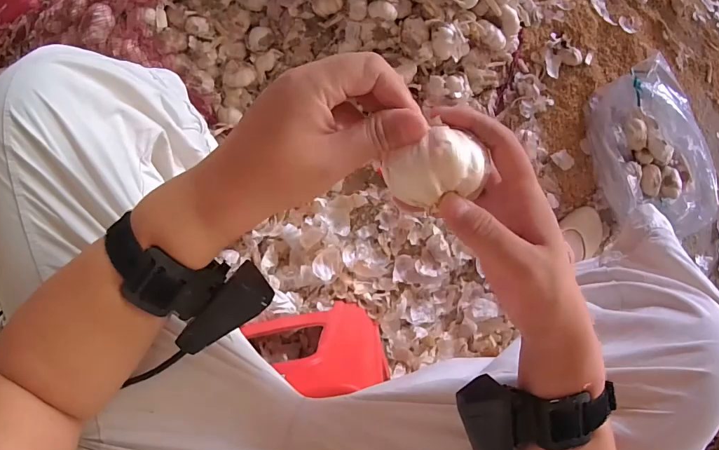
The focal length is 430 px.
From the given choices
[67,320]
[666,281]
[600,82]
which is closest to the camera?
[67,320]

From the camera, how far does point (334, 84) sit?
209mm

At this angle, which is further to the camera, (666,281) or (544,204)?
(666,281)

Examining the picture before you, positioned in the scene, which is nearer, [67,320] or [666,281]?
[67,320]

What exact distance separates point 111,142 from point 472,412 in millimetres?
335

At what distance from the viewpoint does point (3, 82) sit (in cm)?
24.3

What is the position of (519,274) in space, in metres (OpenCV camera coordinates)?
(0.084, 0.023, 0.213)

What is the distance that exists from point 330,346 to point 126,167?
32.2 centimetres

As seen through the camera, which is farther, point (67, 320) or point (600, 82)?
point (600, 82)

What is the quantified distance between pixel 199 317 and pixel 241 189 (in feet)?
0.315

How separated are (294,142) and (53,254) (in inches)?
7.74

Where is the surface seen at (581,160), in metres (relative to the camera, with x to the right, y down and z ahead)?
(0.421, -0.138, 0.742)

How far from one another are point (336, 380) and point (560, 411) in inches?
11.03

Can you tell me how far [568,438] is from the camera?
0.732 ft

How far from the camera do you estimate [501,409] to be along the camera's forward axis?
245mm

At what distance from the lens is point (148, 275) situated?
0.215 m

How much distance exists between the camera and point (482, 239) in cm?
22.1

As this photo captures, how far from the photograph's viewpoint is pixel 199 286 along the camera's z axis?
0.248 meters

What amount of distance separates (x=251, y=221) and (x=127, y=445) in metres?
0.214

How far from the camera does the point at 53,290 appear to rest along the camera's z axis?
0.210 meters

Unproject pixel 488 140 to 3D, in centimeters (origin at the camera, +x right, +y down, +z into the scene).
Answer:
(7.3, -5.0, 23.8)

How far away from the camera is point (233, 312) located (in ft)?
0.828

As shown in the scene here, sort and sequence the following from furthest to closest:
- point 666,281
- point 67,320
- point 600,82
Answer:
1. point 600,82
2. point 666,281
3. point 67,320
